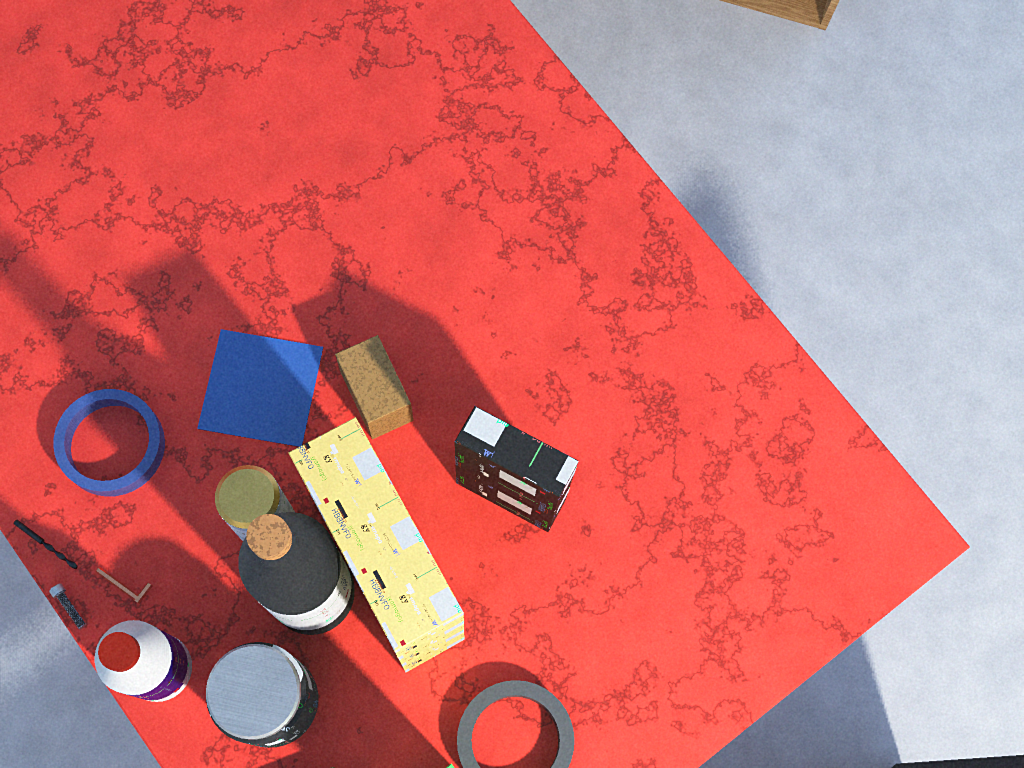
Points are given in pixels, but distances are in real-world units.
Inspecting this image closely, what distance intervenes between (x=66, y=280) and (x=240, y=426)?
222 millimetres

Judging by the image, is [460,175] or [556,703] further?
[460,175]

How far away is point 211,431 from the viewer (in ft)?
4.415

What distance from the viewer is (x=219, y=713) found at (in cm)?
115.6

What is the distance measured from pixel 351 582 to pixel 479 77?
0.521 metres

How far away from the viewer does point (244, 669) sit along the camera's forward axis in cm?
116.5

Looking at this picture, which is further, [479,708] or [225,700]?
[479,708]

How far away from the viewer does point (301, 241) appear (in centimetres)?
139.9

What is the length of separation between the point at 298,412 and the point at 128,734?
906 millimetres

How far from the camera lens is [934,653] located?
2.113 meters

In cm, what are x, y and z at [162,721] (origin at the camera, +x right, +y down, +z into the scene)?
(-30.5, 29.5, 127.5)

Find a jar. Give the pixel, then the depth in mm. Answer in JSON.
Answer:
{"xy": [261, 695], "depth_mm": 1160}

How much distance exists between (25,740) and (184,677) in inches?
35.86

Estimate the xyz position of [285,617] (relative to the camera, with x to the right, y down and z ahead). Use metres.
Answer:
(-0.182, 0.188, 1.175)

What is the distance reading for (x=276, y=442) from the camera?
1343 millimetres

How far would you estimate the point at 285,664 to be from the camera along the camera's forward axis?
3.830ft

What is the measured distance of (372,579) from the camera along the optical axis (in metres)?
1.112

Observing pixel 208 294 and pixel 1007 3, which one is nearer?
pixel 208 294
